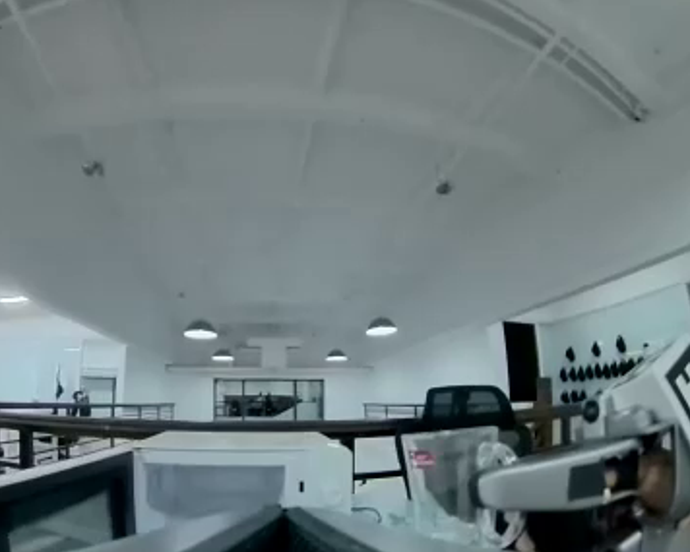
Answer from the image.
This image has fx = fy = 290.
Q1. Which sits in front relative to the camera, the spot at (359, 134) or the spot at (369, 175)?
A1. Looking at the spot at (359, 134) and the spot at (369, 175), the camera sits closer to the spot at (359, 134).

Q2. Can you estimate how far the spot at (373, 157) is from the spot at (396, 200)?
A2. A string stretched from the spot at (396, 200) to the spot at (373, 157) would measure 0.78 metres.

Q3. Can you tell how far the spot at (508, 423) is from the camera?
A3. From the viewpoint of this photo, the spot at (508, 423) is 0.95 metres away.

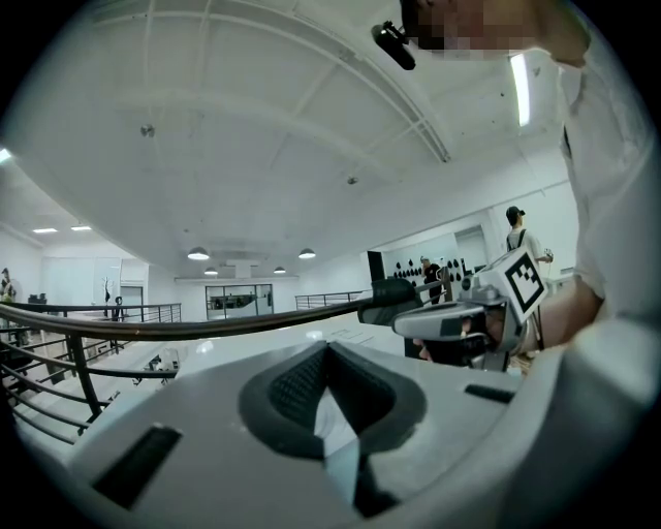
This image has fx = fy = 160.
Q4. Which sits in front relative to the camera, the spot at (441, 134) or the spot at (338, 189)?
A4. Looking at the spot at (441, 134) and the spot at (338, 189), the camera sits closer to the spot at (441, 134).

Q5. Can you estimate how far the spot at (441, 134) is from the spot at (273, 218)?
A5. A string stretched from the spot at (273, 218) to the spot at (441, 134) would measure 4.72 metres.

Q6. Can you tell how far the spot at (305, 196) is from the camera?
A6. From the viewpoint of this photo, the spot at (305, 196) is 3.98 metres away.

